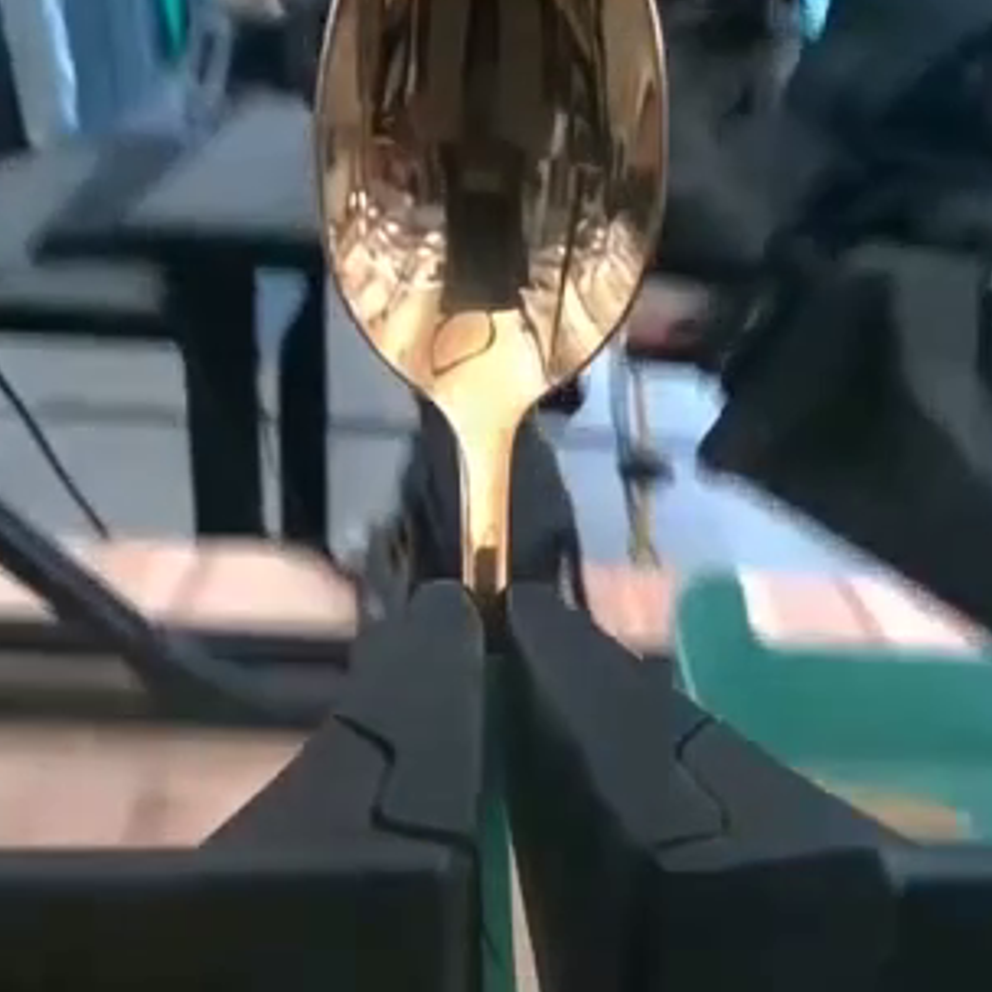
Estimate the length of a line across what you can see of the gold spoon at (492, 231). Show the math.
True size ≈ 3.5 cm
Endpoints: (327, 231), (654, 231)
Apparent size = 654 - 327 = 327 px
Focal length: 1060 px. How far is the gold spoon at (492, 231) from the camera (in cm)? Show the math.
Depth = focal length × true size / apparent size = 1060 × 3.5 / 327 = 11.3 cm
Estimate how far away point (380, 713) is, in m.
0.07
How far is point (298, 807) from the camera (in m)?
0.06
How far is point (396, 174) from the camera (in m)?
0.12
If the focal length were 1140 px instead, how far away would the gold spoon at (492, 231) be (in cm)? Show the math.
Depth = focal length × true size / apparent size = 1140 × 3.5 / 327 = 12.2 cm
